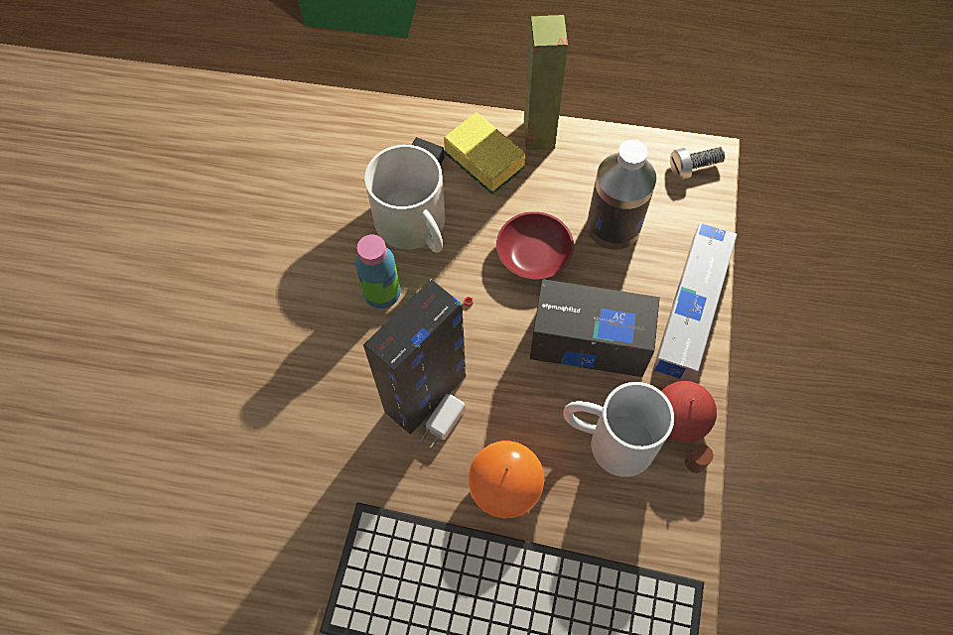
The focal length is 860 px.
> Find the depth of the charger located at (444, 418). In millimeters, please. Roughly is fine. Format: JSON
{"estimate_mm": 914}
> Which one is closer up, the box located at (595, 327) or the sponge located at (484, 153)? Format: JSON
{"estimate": "box"}
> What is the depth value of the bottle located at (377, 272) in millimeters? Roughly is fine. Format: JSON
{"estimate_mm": 920}
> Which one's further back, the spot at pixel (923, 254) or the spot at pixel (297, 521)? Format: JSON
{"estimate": "spot at pixel (923, 254)"}
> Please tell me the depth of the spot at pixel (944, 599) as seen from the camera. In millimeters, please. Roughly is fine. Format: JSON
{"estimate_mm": 1709}
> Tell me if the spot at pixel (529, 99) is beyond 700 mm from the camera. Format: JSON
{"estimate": true}
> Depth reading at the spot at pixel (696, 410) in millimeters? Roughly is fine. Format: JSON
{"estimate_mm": 875}
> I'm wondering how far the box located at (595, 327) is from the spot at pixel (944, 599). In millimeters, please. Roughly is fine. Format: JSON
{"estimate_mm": 1273}
